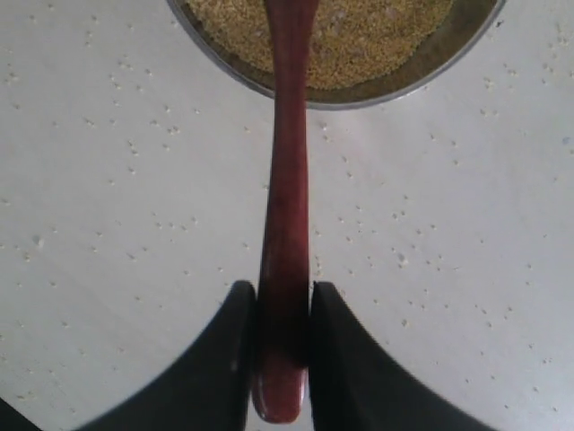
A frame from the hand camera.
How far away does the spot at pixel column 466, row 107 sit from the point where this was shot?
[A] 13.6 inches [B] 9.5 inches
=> [B]
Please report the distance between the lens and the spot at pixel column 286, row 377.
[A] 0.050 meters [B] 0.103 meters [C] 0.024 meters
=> [B]
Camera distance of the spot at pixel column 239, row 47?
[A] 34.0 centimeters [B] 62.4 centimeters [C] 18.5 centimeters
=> [C]
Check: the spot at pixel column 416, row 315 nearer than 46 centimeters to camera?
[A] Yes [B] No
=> [A]
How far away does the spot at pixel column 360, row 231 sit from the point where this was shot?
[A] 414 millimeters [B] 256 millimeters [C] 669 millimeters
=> [B]
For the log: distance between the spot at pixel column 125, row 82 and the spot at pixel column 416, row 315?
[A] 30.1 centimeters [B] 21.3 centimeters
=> [B]
